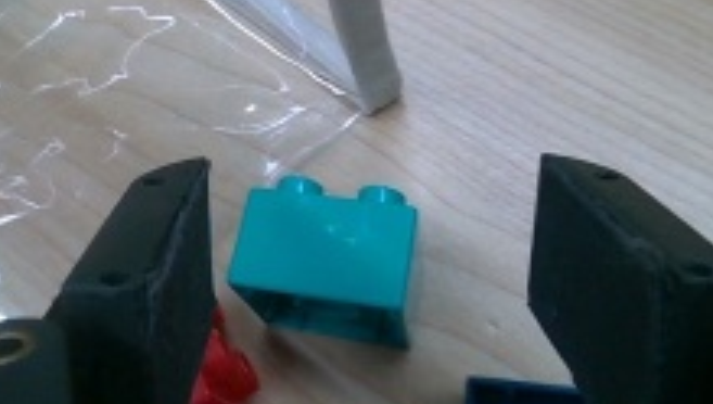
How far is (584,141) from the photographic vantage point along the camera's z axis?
0.526 feet

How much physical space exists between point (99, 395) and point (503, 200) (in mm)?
106

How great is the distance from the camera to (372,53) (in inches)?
6.08

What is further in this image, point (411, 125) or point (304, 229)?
point (411, 125)

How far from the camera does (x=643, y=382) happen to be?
0.075 m

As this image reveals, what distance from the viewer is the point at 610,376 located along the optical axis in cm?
8.3

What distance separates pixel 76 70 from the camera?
18.6cm

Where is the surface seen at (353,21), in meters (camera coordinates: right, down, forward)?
(-0.001, -0.037, 0.145)

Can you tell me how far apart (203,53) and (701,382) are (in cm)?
14.3

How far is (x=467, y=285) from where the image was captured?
0.495ft

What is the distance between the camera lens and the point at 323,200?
0.128 meters

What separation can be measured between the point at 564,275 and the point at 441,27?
9.9cm

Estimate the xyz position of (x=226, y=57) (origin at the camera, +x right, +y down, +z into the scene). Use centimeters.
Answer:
(-3.4, -3.8, 18.1)

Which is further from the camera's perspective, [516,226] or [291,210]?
[516,226]

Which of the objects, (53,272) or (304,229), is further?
(53,272)

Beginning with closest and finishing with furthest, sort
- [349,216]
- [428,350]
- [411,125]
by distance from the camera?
[349,216], [428,350], [411,125]

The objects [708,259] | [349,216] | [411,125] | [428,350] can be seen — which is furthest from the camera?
[411,125]

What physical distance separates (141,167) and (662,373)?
13.1 centimetres

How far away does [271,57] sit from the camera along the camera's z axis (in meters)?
0.179

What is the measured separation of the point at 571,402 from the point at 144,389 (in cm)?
8.5

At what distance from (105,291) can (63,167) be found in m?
0.118

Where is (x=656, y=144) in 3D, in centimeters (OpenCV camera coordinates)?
(6.5, -1.3, 15.8)

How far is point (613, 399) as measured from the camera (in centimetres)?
8.2
